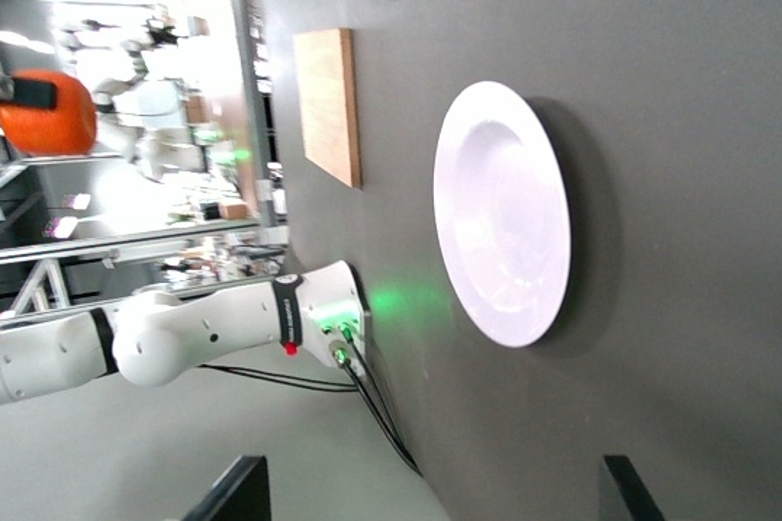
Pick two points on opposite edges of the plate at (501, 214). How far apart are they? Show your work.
Physical size: about 21.5 cm
Edge pixels: (485, 81), (518, 348)
Size in pixels = sqrt((518 - 485)^2 + (348 - 81)^2) = 269 px
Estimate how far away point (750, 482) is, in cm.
31.9
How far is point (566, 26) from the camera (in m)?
0.40
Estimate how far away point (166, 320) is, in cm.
86.1
